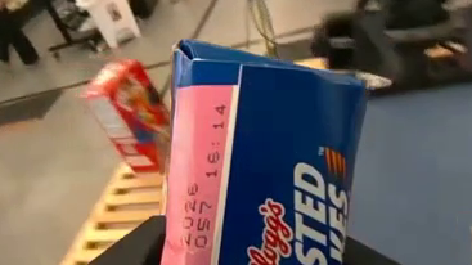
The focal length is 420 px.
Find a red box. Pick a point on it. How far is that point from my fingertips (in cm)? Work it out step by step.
Where the fingertips would meet: pixel (232, 234), depth ~ 11.0 cm
Red box: pixel (122, 98), depth ~ 46.5 cm
Ahead = object depth - fingertip depth = 46.5 - 11.0 = 35.5 cm
Right of the fingertips ~ -8.9 cm
Down from the fingertips ~ -8.9 cm
Straight-line distance = sqrt(ahead**2 + right**2 + down**2) = sqrt(35.5**2 + (-8.9)**2 + (-8.9)**2) = 37.7 cm
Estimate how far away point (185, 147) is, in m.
0.081
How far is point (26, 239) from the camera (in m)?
2.333
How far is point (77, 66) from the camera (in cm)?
423.6
